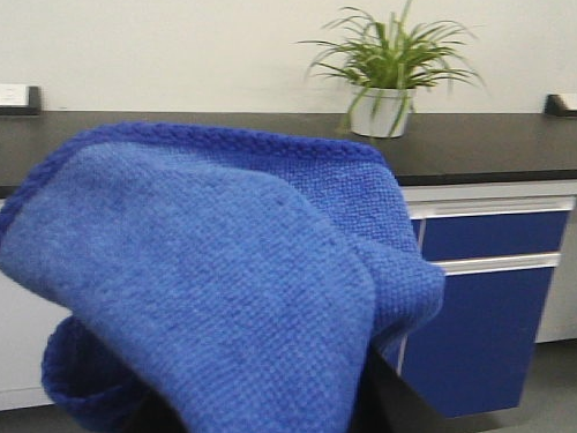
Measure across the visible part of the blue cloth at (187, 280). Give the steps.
True span ≈ 7.6 cm
Edges: (15, 192), (362, 370)
Span in the image = √((362 − 15)² + (370 − 192)²) = 390 px
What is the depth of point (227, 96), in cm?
179.1
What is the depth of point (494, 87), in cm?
200.7
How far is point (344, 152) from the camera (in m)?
0.126
